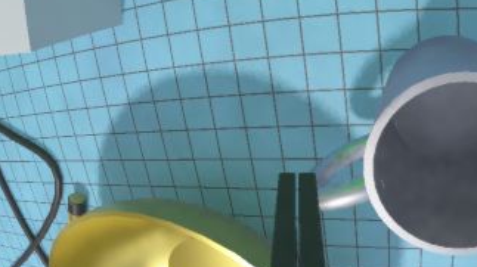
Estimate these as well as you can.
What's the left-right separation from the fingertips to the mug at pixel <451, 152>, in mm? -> 77 to the right
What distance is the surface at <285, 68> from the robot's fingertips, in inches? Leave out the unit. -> 4.4
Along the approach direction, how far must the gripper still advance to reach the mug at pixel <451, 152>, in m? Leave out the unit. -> 0.085
